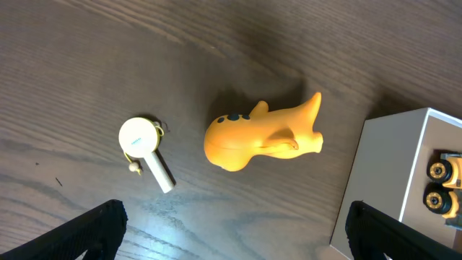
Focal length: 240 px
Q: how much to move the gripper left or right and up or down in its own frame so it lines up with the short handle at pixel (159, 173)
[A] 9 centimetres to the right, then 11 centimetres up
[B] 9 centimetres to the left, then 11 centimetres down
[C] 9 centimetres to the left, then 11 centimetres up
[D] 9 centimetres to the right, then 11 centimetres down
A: [B] 9 centimetres to the left, then 11 centimetres down
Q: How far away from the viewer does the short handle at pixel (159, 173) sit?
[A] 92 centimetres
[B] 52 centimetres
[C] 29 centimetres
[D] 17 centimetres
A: [C] 29 centimetres
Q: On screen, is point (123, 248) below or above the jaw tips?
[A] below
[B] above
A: [A] below
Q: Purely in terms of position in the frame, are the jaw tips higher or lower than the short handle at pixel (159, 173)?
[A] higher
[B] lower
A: [B] lower
